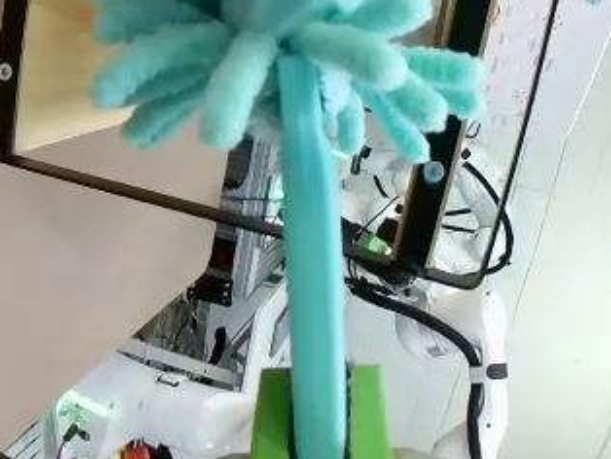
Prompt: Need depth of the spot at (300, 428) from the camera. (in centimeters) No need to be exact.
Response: roughly 12 cm

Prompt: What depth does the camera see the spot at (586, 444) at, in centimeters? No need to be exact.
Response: roughly 398 cm

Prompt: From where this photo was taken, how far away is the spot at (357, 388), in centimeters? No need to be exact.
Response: roughly 14 cm

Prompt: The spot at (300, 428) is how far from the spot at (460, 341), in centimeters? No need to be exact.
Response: roughly 98 cm

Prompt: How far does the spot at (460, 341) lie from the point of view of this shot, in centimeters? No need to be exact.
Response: roughly 106 cm

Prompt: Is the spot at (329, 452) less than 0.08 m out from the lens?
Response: no

